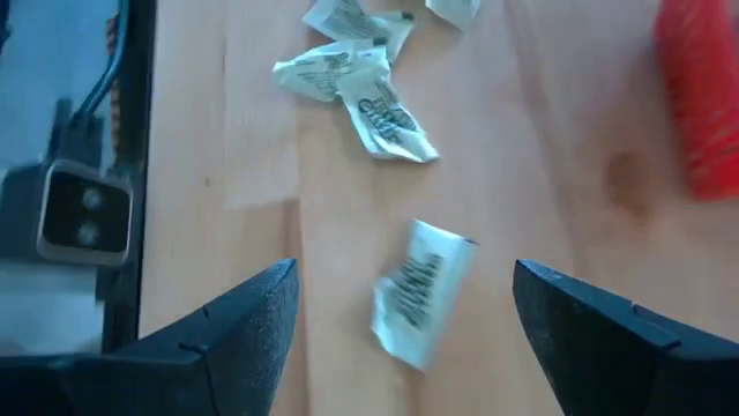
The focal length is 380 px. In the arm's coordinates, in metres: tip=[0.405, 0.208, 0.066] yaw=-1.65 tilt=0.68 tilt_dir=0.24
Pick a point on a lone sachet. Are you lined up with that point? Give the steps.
Lone sachet: at (422, 292)
Where the gripper would land if lowered straight down: (432, 287)
Gap right in the picture ≈ -0.005 m
Gap up in the picture ≈ -0.001 m
Picture right, in the arm's axes = (cos(yaw), sin(yaw)) = (cos(-1.65), sin(-1.65)) = (-0.079, -0.997)
Picture up, in the arm's axes = (-sin(yaw), cos(yaw)) = (0.997, -0.079)
Move = gap right · picture right + gap up · picture up = -0.005 · (-0.079, -0.997) + (-0.001) · (0.997, -0.079) = (-0.001, 0.005) m
Target = tip + move = (0.405, 0.208) + (-0.001, 0.005) = (0.404, 0.213) m
Distance to move = √((-0.001)² + 0.005²) = 0.005 m
Lined up (within 0.02 m)? 0.005 < 0.02, so yes
